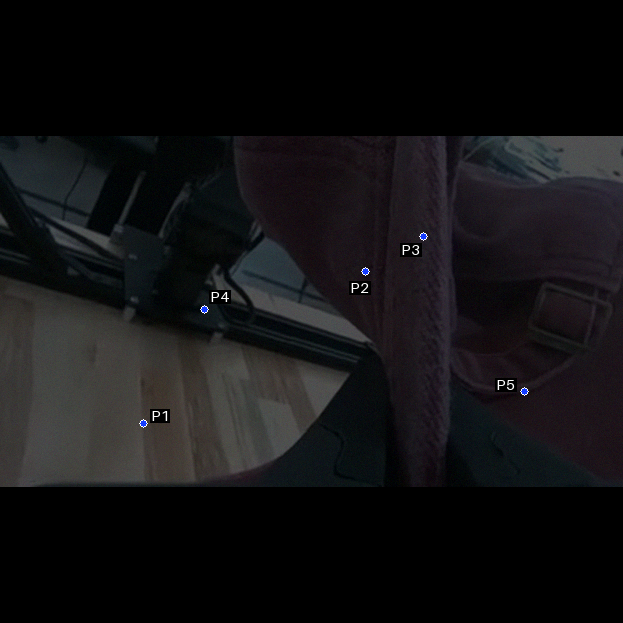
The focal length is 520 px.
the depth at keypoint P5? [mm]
157 mm.
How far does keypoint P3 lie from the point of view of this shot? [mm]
81 mm.
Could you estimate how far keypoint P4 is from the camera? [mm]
648 mm.
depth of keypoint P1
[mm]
471 mm.
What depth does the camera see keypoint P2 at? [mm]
103 mm.
